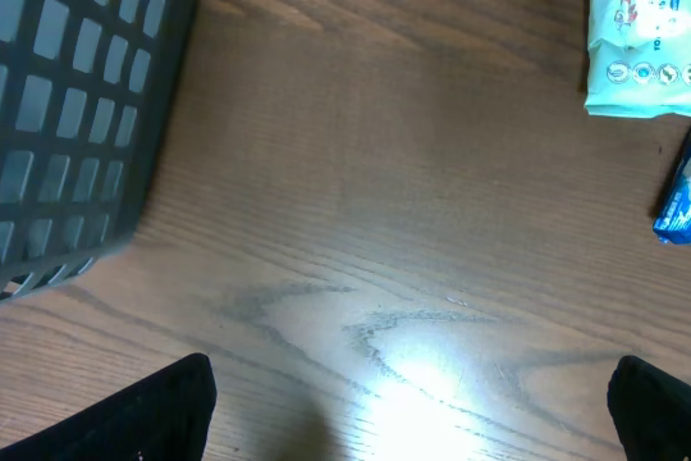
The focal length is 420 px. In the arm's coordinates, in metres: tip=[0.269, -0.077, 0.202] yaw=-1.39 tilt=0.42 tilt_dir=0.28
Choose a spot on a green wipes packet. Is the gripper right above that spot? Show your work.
Green wipes packet: at (649, 36)
Spot straight below the gripper: (419, 266)
Offset right in the picture ~ 0.144 m
Offset up in the picture ~ 0.152 m
Picture right, in the arm's axes = (cos(yaw), sin(yaw)) = (cos(-1.39), sin(-1.39)) = (0.180, -0.984)
Picture up, in the arm's axes = (-sin(yaw), cos(yaw)) = (0.984, 0.180)
Move = offset right * picture right + offset up * picture up = 0.144 * (0.180, -0.984) + 0.152 * (0.984, 0.180) = (0.175, -0.114) m
Goal = tip + move = (0.269, -0.077) + (0.175, -0.114) = (0.444, -0.191) m
Distance to move = sqrt(0.175**2 + (-0.114)**2) = 0.209 m
Lined up (within 0.02 m)? 0.209 >= 0.02, so no
